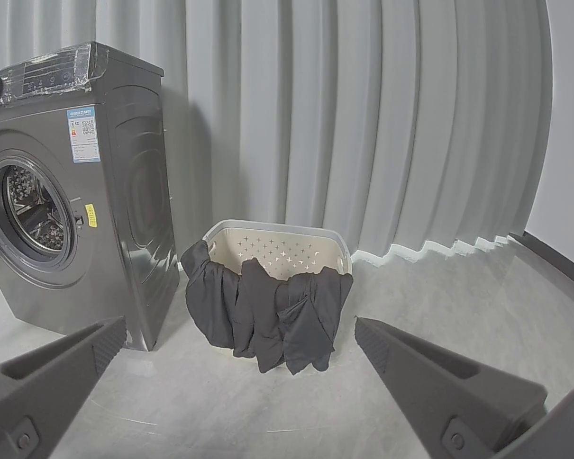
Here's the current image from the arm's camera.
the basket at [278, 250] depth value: 31.5 in
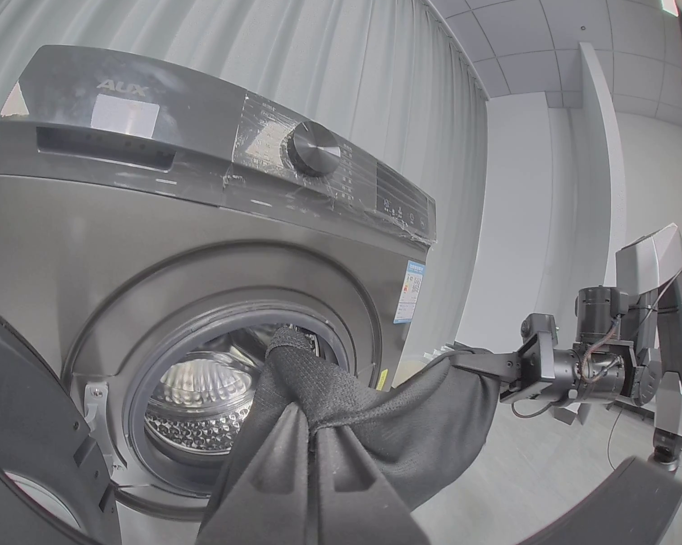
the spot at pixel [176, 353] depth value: 7.1 in
